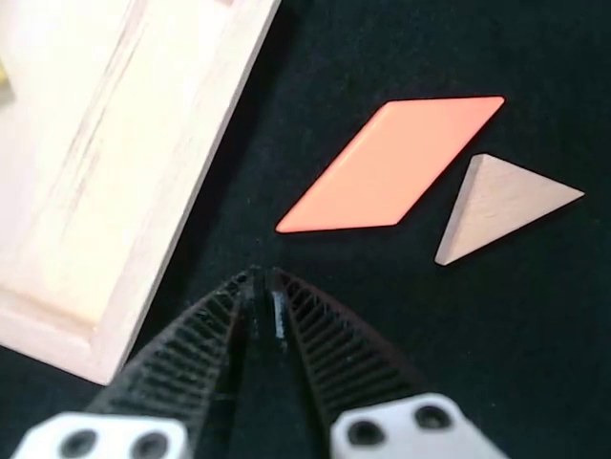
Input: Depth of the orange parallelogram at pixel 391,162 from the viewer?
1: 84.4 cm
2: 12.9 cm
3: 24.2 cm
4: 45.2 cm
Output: 2
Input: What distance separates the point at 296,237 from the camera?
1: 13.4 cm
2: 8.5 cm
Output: 1
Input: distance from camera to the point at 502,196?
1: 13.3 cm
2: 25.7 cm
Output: 1
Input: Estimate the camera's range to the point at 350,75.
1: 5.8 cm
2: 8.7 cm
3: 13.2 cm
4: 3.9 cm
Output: 3
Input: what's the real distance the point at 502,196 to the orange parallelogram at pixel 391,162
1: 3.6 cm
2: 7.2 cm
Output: 1
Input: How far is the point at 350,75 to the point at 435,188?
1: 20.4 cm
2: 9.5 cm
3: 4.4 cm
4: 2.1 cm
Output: 3
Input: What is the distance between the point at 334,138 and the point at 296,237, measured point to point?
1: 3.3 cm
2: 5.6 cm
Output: 1
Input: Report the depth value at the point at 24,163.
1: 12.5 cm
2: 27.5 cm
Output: 1
